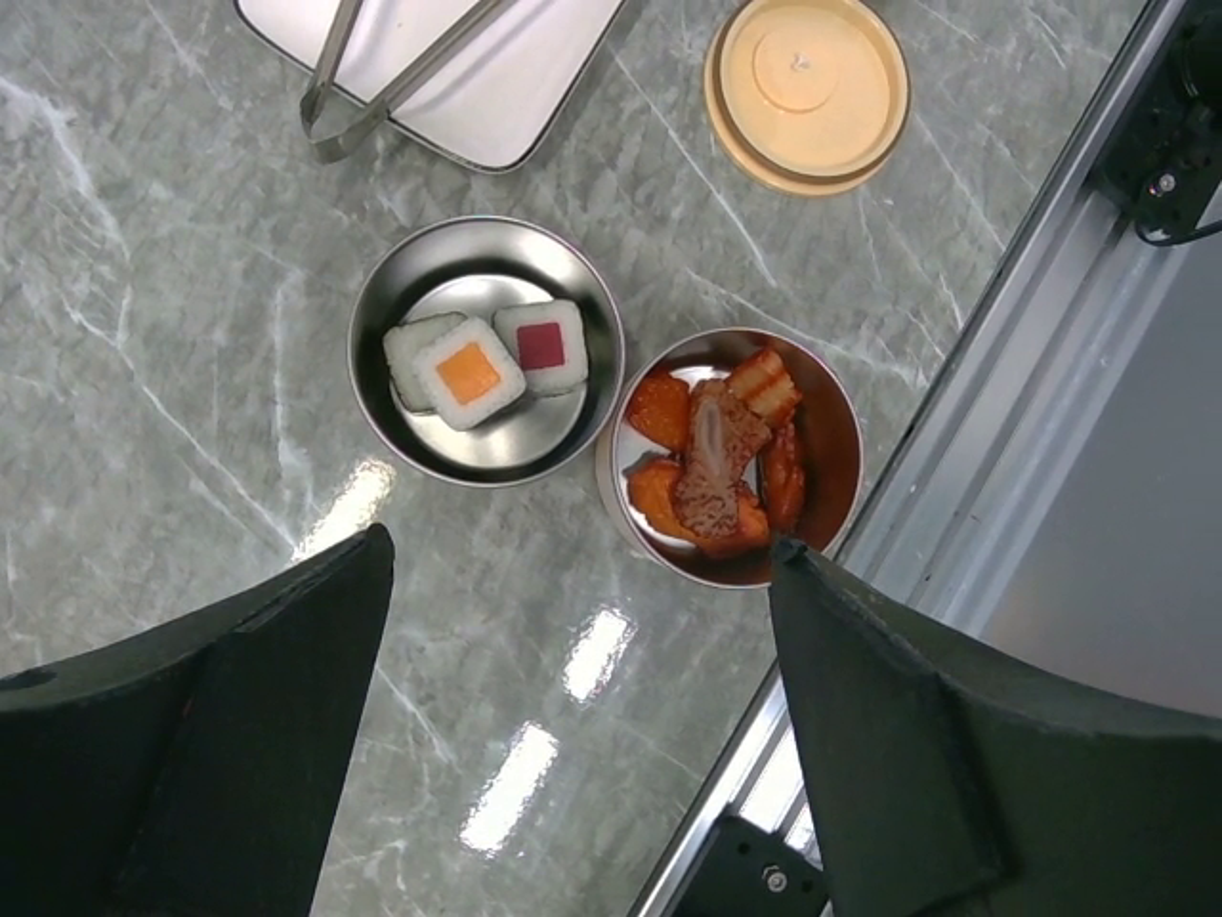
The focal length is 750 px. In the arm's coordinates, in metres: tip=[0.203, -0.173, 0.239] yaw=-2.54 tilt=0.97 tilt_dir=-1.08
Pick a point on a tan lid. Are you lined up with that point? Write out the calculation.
Tan lid: pixel (804, 75)
Spot straight below the gripper: (529, 534)
Gap right in the image ≈ 0.140 m
Gap up in the image ≈ 0.245 m
Image right, in the arm's axes = (cos(yaw), sin(yaw)) = (cos(-2.54), sin(-2.54)) = (-0.824, -0.566)
Image up, in the arm's axes = (-sin(yaw), cos(yaw)) = (0.566, -0.824)
Move = gap right × image right + gap up × image up = 0.140 × (-0.824, -0.566) + 0.245 × (0.566, -0.824) = (0.023, -0.281) m
Goal = tip + move = (0.203, -0.173) + (0.023, -0.281) = (0.226, -0.454) m
Length of the move = √(0.023² + (-0.281)²) = 0.282 m
Lined up (within 0.02 m)? 0.282 ≥ 0.02, so no
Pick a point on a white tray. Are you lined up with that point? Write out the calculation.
White tray: pixel (489, 106)
Spot straight below the gripper: (529, 534)
Gap right in the image ≈ -0.024 m
Gap up in the image ≈ 0.205 m
Image right, in the arm's axes = (cos(yaw), sin(yaw)) = (cos(-2.54), sin(-2.54)) = (-0.824, -0.566)
Image up, in the arm's axes = (-sin(yaw), cos(yaw)) = (0.566, -0.824)
Move = gap right × image right + gap up × image up = -0.024 × (-0.824, -0.566) + 0.205 × (0.566, -0.824) = (0.136, -0.155) m
Goal = tip + move = (0.203, -0.173) + (0.136, -0.155) = (0.339, -0.328) m
Length of the move = √(0.136² + (-0.155)²) = 0.206 m
Lined up (within 0.02 m)? 0.206 ≥ 0.02, so no
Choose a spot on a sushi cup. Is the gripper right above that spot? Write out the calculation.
Sushi cup: pixel (472, 266)
Spot straight below the gripper: (529, 534)
Gap right in the image ≈ -0.031 m
Gap up in the image ≈ 0.128 m
Image right, in the arm's axes = (cos(yaw), sin(yaw)) = (cos(-2.54), sin(-2.54)) = (-0.824, -0.566)
Image up, in the arm's axes = (-sin(yaw), cos(yaw)) = (0.566, -0.824)
Move = gap right × image right + gap up × image up = -0.031 × (-0.824, -0.566) + 0.128 × (0.566, -0.824) = (0.098, -0.088) m
Goal = tip + move = (0.203, -0.173) + (0.098, -0.088) = (0.301, -0.261) m
Length of the move = √(0.098² + (-0.088)²) = 0.132 m
Lined up (within 0.02 m)? 0.132 ≥ 0.02, so no
